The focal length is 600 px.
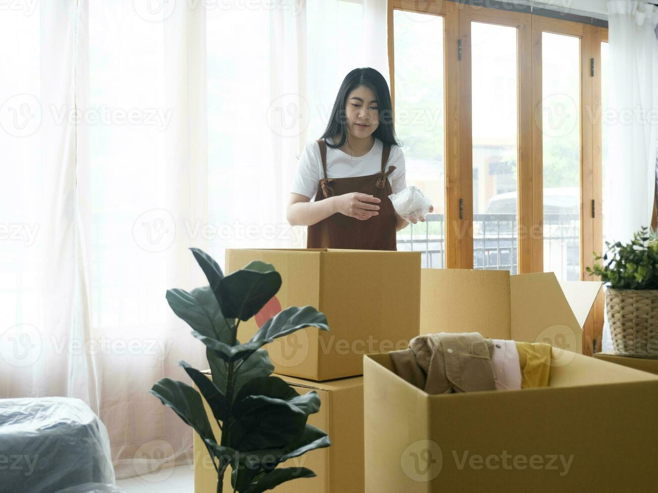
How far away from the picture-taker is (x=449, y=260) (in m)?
3.63

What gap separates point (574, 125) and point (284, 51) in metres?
2.21

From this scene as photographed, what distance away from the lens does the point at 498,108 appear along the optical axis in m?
3.82

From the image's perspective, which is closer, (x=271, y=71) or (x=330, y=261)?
(x=330, y=261)

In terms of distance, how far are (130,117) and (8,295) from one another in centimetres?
92

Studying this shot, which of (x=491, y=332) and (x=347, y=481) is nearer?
(x=347, y=481)

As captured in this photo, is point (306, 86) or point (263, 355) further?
point (306, 86)

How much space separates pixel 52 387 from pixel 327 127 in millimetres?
1630

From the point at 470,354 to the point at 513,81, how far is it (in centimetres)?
327

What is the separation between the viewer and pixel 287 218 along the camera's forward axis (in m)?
2.02

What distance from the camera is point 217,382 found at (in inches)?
40.9

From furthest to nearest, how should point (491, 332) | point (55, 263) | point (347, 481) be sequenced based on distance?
1. point (55, 263)
2. point (491, 332)
3. point (347, 481)

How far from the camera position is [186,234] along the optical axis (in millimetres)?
2796

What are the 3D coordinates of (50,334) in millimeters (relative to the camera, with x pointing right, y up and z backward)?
(-1175, -372, -2531)

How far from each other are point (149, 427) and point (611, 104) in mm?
3564

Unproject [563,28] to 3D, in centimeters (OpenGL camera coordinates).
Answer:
(156, 144, -402)

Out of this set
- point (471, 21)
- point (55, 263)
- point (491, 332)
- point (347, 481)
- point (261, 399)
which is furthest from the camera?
point (471, 21)

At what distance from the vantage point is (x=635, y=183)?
13.6 ft

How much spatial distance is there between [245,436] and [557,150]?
12.0ft

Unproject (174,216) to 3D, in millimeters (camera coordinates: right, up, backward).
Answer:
(-708, 140, -2768)

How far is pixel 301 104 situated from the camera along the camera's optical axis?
3.04m

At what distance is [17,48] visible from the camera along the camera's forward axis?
8.22 feet

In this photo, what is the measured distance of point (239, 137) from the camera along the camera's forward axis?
294 cm
